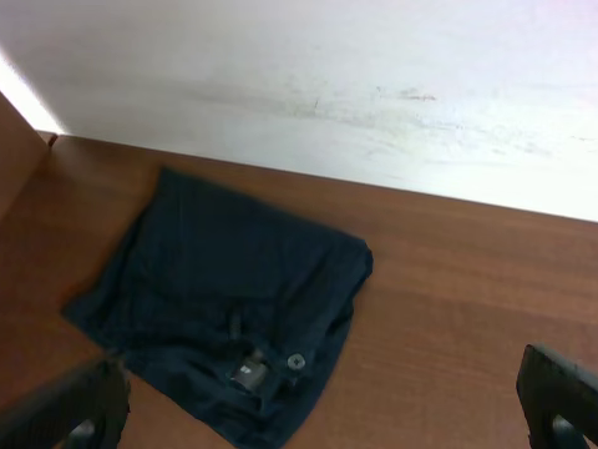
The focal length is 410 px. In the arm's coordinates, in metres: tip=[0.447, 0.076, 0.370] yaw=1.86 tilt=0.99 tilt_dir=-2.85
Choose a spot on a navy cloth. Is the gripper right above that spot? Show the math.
Navy cloth: pixel (232, 278)
Going straight down, the gripper lands at: (323, 442)
Gap right in the image ≈ -0.108 m
Gap up in the image ≈ 0.167 m
Image right, in the arm's axes = (cos(yaw), sin(yaw)) = (cos(1.86), sin(1.86)) = (-0.285, 0.958)
Image up, in the arm's axes = (-sin(yaw), cos(yaw)) = (-0.958, -0.285)
Move = gap right * image right + gap up * image up = -0.108 * (-0.285, 0.958) + 0.167 * (-0.958, -0.285) = (-0.129, -0.151) m
Goal = tip + move = (0.447, 0.076) + (-0.129, -0.151) = (0.318, -0.075) m
Length of the move = sqrt((-0.129)^2 + (-0.151)^2) = 0.199 m
Lined up (within 0.02 m)? 0.199 >= 0.02, so no
